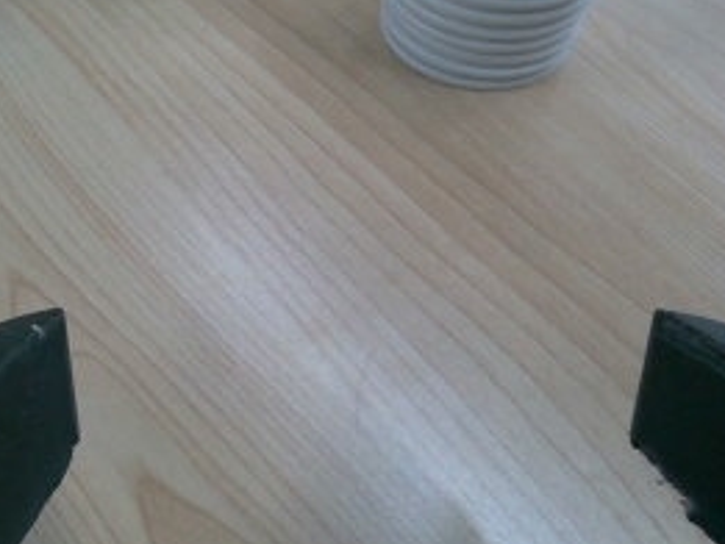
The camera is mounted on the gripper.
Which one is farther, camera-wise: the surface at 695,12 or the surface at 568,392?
the surface at 695,12
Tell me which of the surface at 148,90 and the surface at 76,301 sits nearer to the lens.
the surface at 76,301
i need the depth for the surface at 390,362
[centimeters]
16.0 centimetres
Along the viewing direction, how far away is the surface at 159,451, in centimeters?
14.1 centimetres
